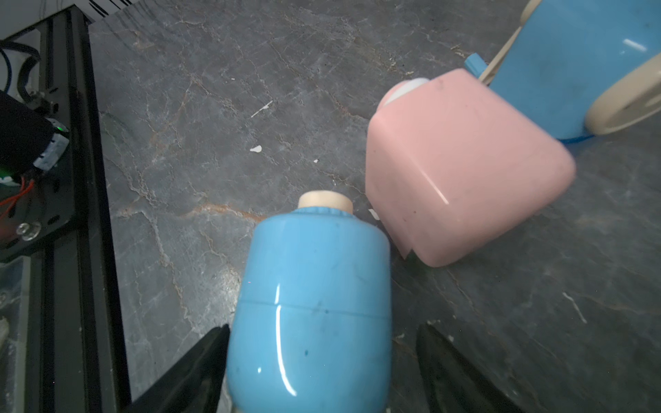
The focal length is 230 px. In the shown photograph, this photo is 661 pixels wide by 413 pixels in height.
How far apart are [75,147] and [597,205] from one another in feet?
1.411

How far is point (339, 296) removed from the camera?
6.7 centimetres

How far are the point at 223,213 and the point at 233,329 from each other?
0.402 feet

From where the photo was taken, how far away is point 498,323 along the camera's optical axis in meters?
0.129

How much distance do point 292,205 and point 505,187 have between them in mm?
130

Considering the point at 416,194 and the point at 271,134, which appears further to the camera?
the point at 271,134

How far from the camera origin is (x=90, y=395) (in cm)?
14.5

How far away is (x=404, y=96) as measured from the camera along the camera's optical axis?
0.101 m

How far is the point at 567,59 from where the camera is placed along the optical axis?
0.375 ft

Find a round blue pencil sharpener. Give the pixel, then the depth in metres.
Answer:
(311, 285), 0.068 metres

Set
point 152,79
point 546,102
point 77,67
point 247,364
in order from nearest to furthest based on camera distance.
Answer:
point 247,364 → point 546,102 → point 152,79 → point 77,67

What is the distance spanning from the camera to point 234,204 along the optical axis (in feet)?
0.606

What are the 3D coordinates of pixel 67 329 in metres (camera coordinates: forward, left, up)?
(0.163, 0.181, -0.082)

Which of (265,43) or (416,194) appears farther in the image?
(265,43)

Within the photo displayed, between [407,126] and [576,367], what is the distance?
0.143 m

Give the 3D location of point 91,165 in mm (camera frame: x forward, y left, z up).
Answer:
(225, 227, 37)

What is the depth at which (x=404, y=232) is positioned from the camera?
0.390 ft

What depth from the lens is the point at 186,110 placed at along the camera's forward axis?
237mm
